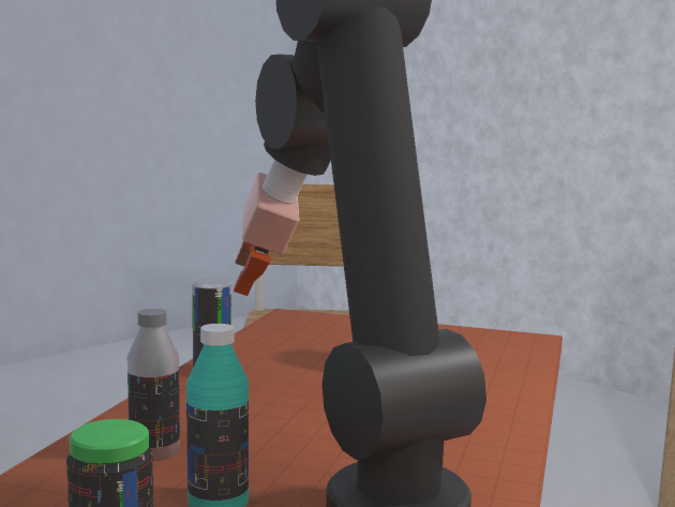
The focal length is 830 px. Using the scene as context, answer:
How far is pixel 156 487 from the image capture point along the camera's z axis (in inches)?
32.39

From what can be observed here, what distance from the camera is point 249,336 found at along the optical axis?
137.8 centimetres

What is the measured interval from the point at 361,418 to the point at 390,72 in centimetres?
30.1

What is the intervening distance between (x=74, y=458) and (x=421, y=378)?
0.934 ft

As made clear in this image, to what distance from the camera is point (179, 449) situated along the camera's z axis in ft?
2.98

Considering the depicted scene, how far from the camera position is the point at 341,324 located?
1.47 m

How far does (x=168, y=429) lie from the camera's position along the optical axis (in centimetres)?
88.5

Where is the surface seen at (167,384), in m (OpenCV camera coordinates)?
(-0.178, 0.137, 0.876)

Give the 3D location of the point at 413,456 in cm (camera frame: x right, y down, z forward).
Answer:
(6.5, 17.5, 71.3)

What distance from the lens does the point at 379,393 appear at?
2.210ft

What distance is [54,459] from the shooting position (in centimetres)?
88.3

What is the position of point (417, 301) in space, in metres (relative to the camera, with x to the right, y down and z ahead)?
(0.069, 0.042, 0.716)

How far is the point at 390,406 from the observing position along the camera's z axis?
0.68 m

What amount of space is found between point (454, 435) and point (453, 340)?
85 mm

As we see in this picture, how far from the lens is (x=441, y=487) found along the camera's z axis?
0.76 meters
